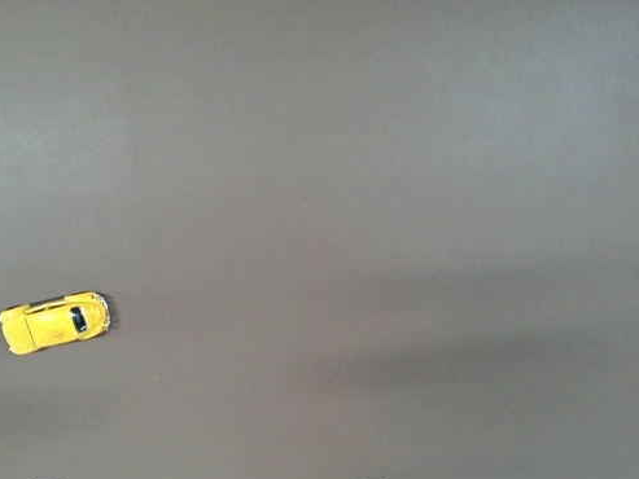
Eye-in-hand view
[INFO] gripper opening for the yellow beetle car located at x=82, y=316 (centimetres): 4
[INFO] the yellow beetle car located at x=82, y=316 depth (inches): 19
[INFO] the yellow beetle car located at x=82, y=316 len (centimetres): 11
